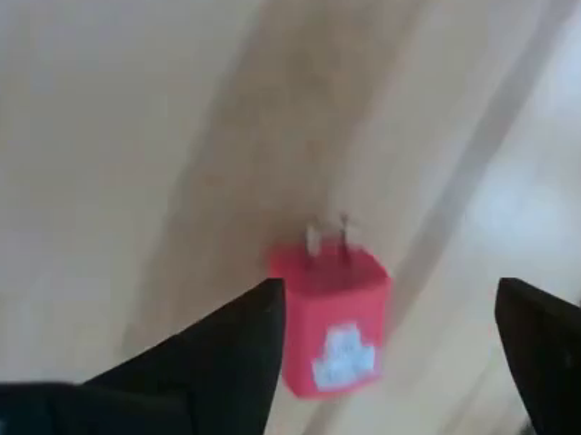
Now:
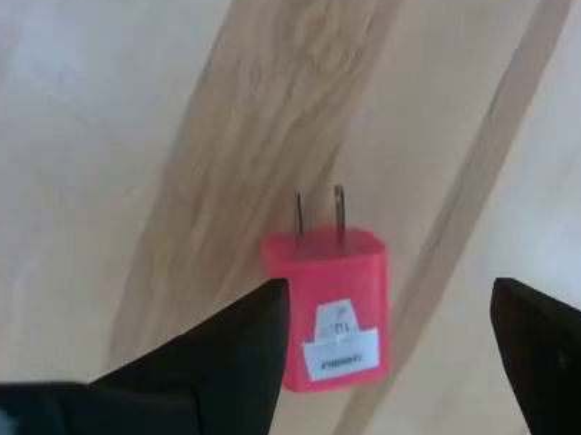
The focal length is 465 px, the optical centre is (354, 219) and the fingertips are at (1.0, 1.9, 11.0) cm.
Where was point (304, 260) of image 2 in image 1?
[314, 284]
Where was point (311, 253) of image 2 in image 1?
[320, 278]
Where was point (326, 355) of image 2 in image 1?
[332, 368]
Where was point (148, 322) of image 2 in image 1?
[159, 326]
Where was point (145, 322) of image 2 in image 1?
[156, 326]
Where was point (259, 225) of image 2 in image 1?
[266, 241]
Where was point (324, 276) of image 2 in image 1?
[332, 300]
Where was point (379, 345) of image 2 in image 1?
[375, 357]
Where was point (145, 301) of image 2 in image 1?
[155, 308]
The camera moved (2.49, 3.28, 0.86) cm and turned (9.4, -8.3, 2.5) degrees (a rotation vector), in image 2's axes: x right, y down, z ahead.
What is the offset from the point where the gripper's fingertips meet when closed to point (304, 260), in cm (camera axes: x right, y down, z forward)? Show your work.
Match in image 1: (314, 284)
Lens distortion: small
With the camera's turn undone = (314, 284) rotated by (-9.4, 8.3, -2.5) degrees = (386, 365)
Disparity in y = 365 − 260 = 105 px
Pixels from centre = 365 − 219 = 146 px
Depth = (focal length × move down − pixels from centre × move ahead) / disparity = (465 × 3.28 − 146 × 0.86) / 105 = (1525.2 − 125.56) / 105 = 1399.64 / 105 = 13.3 cm
Right of the camera = (x − centre x) × depth / focal length = (304 − 354) × 13.3 / 465 = -1.4 cm
Down from the camera = (y − centre y) × depth / focal length = (260 − 219) × 13.3 / 465 = 1.2 cm
From the fingertips = (right, down, depth) − fingertips = (-1.4, 1.2, 13.3) − (1.0, 1.9, 11.0) = (-2.4, -0.7, 2.3) cm
Is that point where the fingertips would close? no
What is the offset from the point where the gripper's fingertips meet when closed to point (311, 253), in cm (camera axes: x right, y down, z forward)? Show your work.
Match in image 1: (320, 278)
Lens distortion: small
With the camera's turn undone = (320, 278) rotated by (-9.4, 8.3, -2.5) degrees = (392, 358)
Disparity in y = 358 − 253 = 105 px
Pixels from centre = 358 − 219 = 139 px
Depth = (focal length × move down − pixels from centre × move ahead) / disparity = (465 × 3.28 − 139 × 0.86) / 105 = (1525.2 − 119.54) / 105 = 1405.66 / 105 = 13.4 cm
Right of the camera = (x − centre x) × depth / focal length = (311 − 354) × 13.4 / 465 = -1.2 cm
Down from the camera = (y − centre y) × depth / focal length = (253 − 219) × 13.4 / 465 = 1.0 cm
From the fingertips = (right, down, depth) − fingertips = (-1.2, 1.0, 13.4) − (1.0, 1.9, 11.0) = (-2.2, -0.9, 2.4) cm
Is that point where the fingertips would close? no
